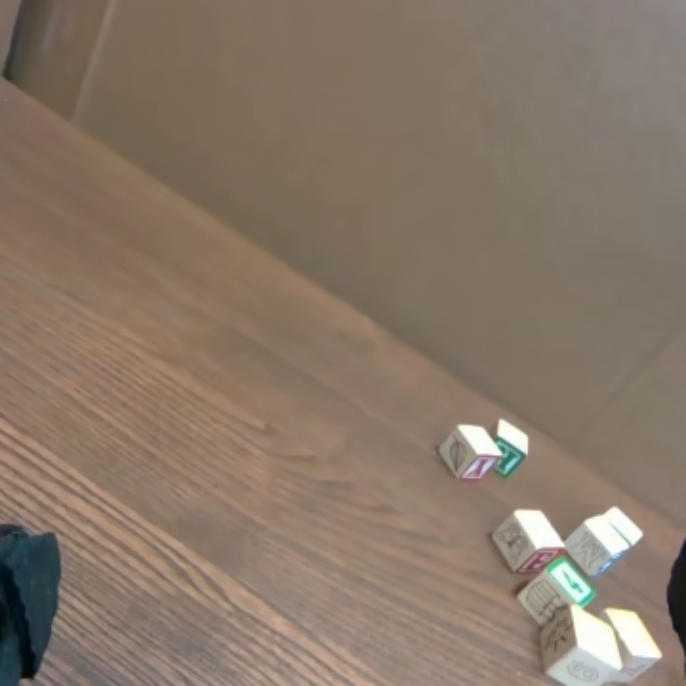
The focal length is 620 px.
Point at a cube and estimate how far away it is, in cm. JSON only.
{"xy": [526, 540], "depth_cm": 41.2}
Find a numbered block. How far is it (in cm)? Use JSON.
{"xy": [467, 450], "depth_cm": 47.1}
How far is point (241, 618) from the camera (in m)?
0.284
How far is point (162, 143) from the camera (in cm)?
67.5
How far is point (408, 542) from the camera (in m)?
0.387
